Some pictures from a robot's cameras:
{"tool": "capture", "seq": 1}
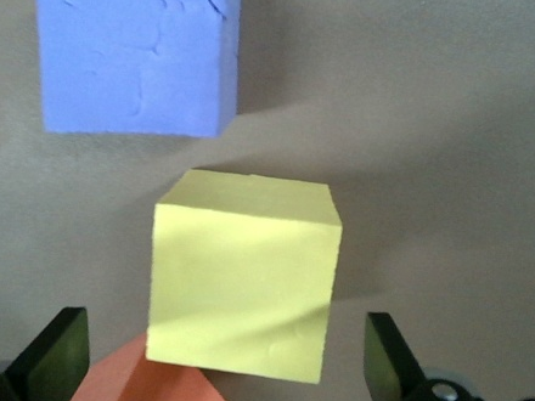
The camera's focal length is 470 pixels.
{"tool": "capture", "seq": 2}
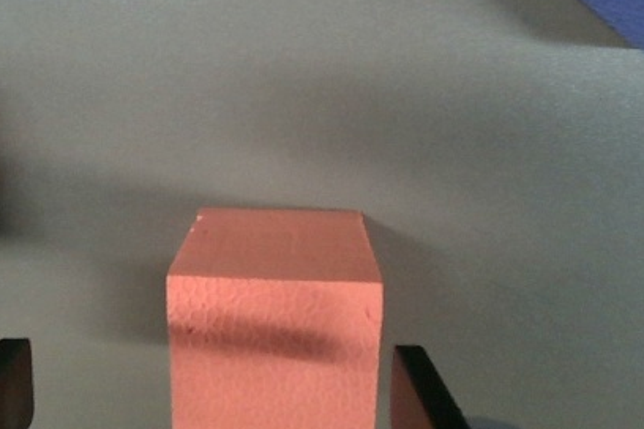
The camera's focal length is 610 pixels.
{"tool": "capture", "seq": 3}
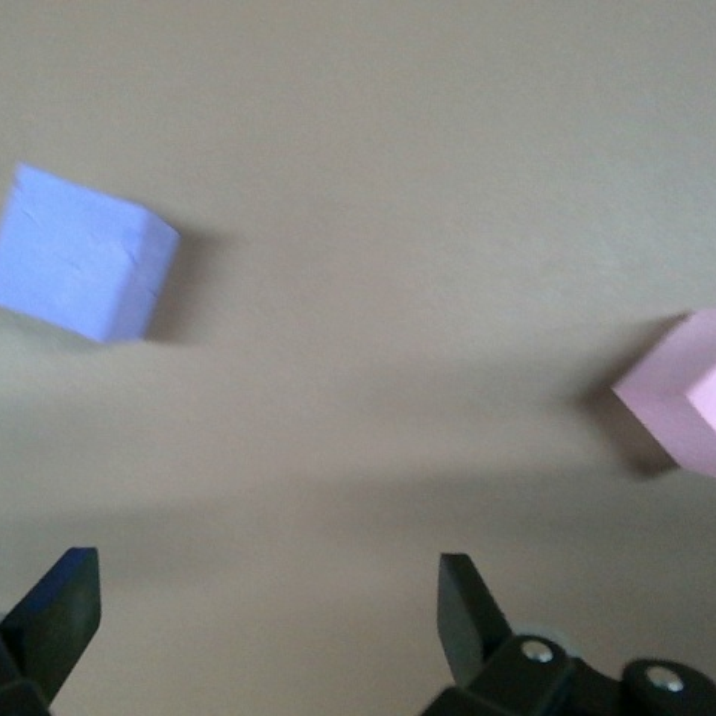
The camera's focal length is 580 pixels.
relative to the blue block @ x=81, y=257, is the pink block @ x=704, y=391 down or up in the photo Down
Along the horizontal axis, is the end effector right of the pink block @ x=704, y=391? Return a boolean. False
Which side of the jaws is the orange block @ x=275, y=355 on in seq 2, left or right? Right
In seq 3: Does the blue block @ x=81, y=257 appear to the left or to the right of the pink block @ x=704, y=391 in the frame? Left
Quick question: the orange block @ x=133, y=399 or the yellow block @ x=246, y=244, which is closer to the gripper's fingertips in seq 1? The yellow block
